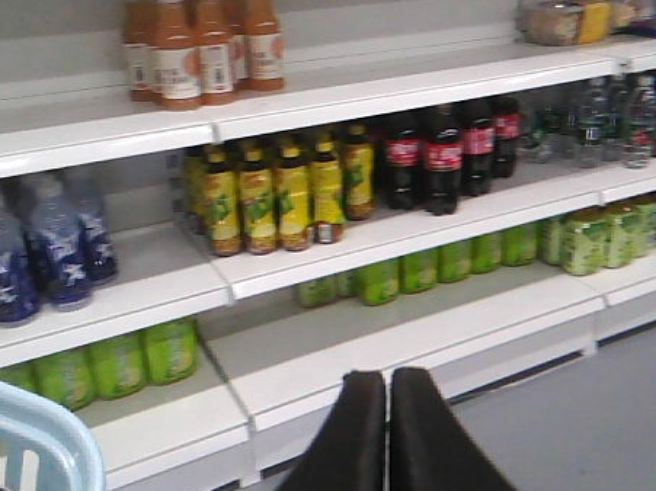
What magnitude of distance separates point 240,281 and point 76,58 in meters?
0.51

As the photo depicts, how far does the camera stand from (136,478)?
4.172ft

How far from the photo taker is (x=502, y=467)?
4.665 feet

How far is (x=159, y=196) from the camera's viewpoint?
1541 mm

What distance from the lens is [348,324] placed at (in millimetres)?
1622

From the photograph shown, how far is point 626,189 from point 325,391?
848mm

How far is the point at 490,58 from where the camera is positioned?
5.190 ft

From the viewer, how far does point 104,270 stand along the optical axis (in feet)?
4.32

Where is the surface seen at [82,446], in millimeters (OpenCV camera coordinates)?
(-109, 90, 332)

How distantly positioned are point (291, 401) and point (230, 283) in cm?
27.2

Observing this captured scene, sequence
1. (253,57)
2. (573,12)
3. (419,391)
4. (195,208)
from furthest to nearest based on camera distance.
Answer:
(573,12) → (195,208) → (253,57) → (419,391)

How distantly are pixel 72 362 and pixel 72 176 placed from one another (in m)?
0.34

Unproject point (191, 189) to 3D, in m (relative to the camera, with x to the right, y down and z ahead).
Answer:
(-0.272, -0.112, 1.459)

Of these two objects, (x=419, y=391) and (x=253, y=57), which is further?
(x=253, y=57)

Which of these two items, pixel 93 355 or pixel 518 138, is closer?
pixel 93 355

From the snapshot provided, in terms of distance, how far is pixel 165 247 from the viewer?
4.795ft

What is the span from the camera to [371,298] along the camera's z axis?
1.66m

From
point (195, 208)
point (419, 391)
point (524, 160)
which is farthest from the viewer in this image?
point (524, 160)

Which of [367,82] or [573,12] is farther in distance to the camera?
[573,12]

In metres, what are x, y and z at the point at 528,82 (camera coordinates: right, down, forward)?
(0.406, -0.332, 1.429)

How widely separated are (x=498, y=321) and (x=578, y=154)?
509mm

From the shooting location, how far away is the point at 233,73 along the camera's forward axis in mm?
1313

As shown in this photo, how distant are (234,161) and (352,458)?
1.31 m
